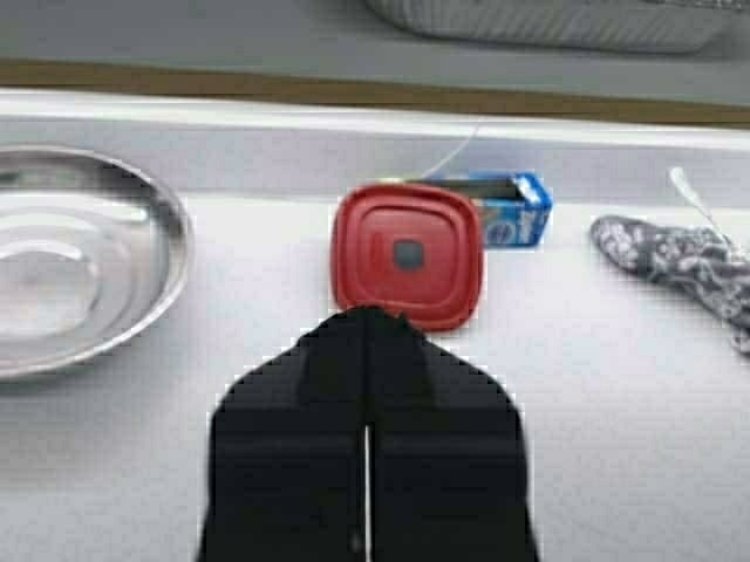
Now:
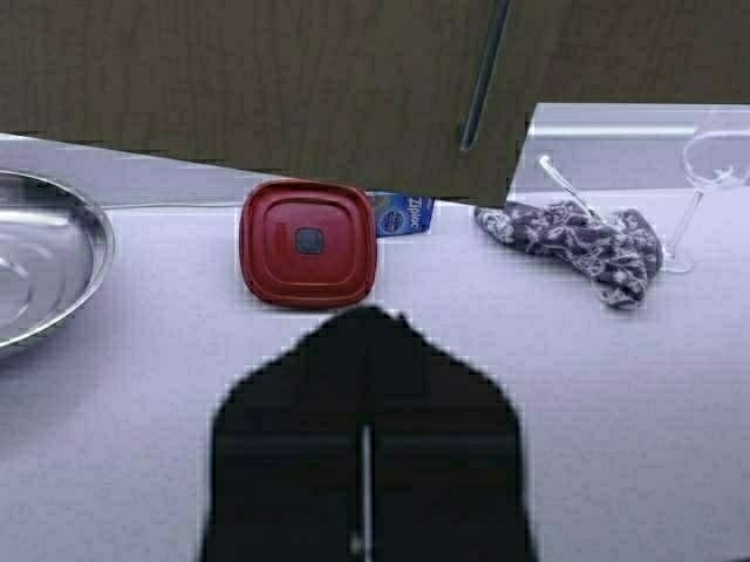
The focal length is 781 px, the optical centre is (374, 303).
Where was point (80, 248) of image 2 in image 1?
[156, 249]
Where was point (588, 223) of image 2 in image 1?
[727, 256]
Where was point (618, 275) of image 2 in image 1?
out of view
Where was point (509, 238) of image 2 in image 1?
[631, 263]
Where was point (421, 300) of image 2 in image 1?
[527, 329]
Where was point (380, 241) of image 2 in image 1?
[484, 255]
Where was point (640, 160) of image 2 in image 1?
out of view
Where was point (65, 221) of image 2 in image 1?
[144, 216]
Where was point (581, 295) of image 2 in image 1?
[711, 339]
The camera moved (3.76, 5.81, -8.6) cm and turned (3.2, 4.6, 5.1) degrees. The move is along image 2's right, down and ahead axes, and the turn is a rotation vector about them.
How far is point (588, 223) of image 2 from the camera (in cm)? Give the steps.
In image 1: (727, 256)
Lens distortion: small
Corrected for the turn = (727, 256) rotated by (-3.2, -4.6, -5.1) degrees = (650, 273)
Disparity in x = 650 - 588 = 62 px
Pixels from centre = 650 - 374 = 276 px
Depth = (focal length * move right - pixels from centre * move ahead) / disparity = (781 * 3.76 - 276 * (-8.6)) / 62 = (2936.56 - (-2373.6)) / 62 = 5310.16 / 62 = 85.6 cm
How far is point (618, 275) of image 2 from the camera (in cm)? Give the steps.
In image 1: out of view, so can't triangulate
Estimated depth ≈ 85.6 cm
